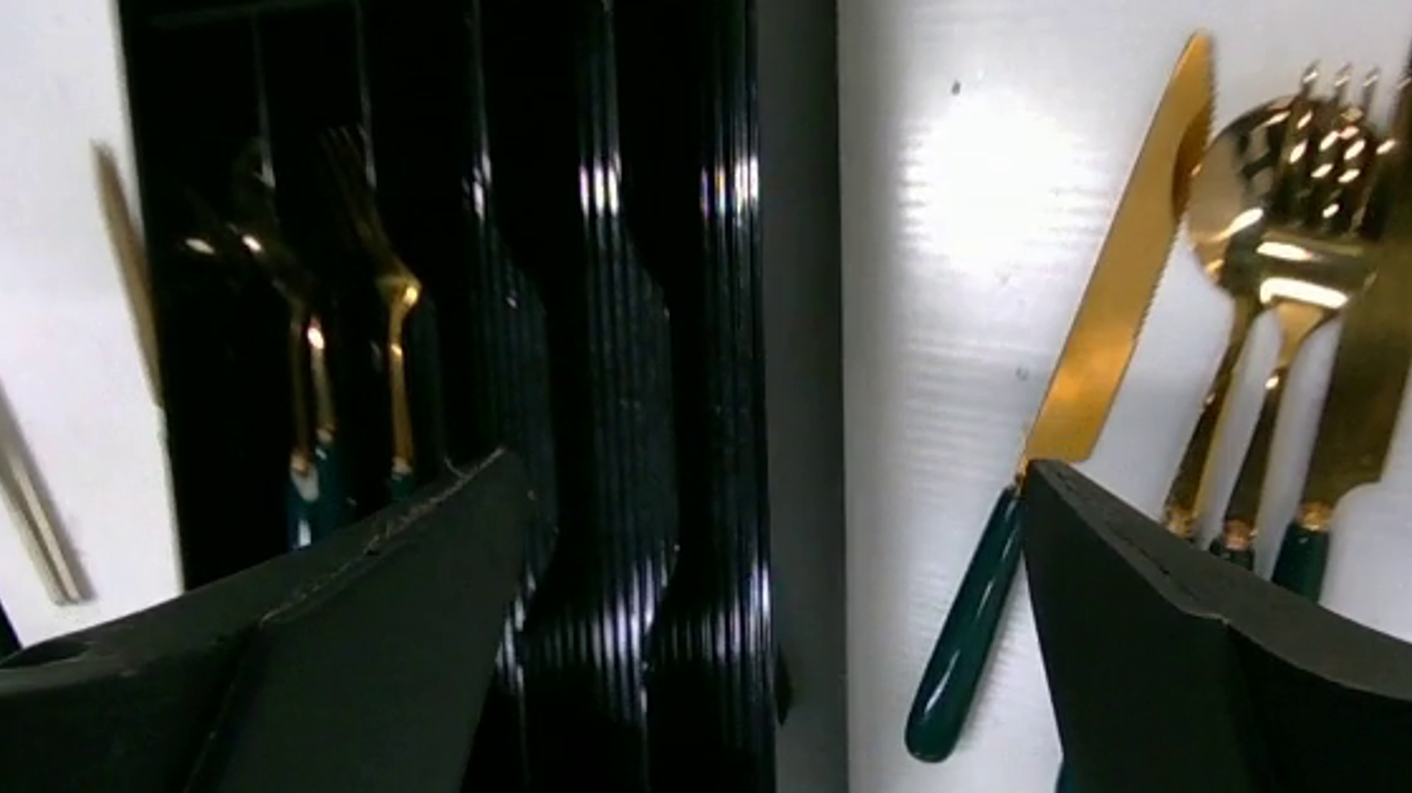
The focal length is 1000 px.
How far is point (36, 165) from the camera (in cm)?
40.6
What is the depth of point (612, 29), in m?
0.247
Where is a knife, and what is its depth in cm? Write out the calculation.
Location: (1135, 246)
Edge pixels: (924, 761), (1211, 71)
Size in pixels = √((1211 − 924)² + (761 − 71)²) = 747 px
Actual size ≈ 19.0 cm
Depth = focal length × actual size ÷ size in pixels = 1000 × 19.0 ÷ 747 = 25.4 cm
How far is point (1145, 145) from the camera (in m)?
0.233
